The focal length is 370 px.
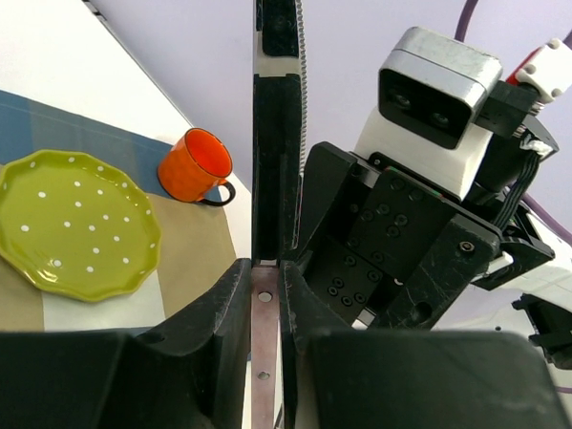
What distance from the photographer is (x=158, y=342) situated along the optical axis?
0.07 metres

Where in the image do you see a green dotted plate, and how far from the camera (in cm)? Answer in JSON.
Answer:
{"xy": [72, 225], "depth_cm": 42.5}

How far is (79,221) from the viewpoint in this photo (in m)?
0.43

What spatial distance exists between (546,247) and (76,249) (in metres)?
0.46

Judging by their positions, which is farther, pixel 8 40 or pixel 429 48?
pixel 8 40

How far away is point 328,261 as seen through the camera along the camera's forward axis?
0.687ft

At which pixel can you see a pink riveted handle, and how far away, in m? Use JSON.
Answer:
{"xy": [263, 320], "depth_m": 0.148}

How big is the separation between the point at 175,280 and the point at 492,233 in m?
0.42

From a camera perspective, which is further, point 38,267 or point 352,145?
point 352,145

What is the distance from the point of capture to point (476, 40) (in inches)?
22.53

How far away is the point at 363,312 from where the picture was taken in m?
0.21

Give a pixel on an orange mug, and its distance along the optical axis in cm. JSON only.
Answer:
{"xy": [194, 167], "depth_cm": 53.4}

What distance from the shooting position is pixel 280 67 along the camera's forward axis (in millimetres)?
108

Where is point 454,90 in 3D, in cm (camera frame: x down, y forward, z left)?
(-4.8, 14.5, -6.5)

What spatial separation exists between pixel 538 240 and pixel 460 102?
202 mm

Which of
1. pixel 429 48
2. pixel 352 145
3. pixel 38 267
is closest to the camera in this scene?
pixel 429 48

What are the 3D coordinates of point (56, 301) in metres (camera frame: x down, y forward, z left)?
(0.090, 0.375, 0.237)

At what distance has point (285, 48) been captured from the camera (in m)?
0.11

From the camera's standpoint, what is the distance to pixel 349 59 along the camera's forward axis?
2.108ft

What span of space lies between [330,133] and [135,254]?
42.0 cm
